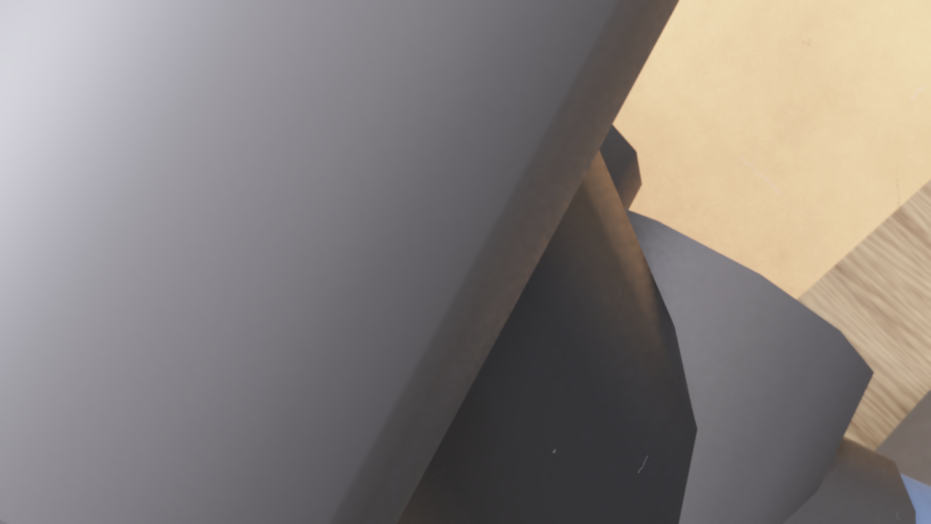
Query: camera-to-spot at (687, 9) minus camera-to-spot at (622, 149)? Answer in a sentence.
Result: The spot at (687, 9) is farther from the camera than the spot at (622, 149) by 15.7 centimetres.
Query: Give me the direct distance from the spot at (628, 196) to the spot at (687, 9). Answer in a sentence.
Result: Measured point to point, the spot at (628, 196) and the spot at (687, 9) are 16.6 centimetres apart.
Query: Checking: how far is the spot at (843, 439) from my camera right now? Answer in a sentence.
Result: The z-distance from the camera to the spot at (843, 439) is 28.3 centimetres.
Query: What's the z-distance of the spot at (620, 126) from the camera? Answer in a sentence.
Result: Measured from the camera, the spot at (620, 126) is 44.3 centimetres away.
